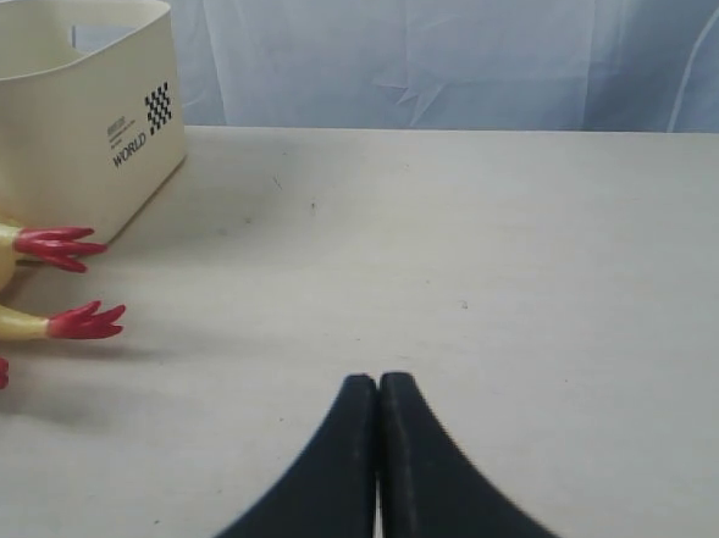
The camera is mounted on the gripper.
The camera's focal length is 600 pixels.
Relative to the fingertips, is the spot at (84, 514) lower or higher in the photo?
lower
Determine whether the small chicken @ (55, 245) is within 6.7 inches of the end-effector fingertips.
nope
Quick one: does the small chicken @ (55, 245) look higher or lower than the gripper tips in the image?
higher
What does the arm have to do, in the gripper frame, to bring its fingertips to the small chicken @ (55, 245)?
left 7.1 inches, down 1.6 inches, forward 8.8 inches
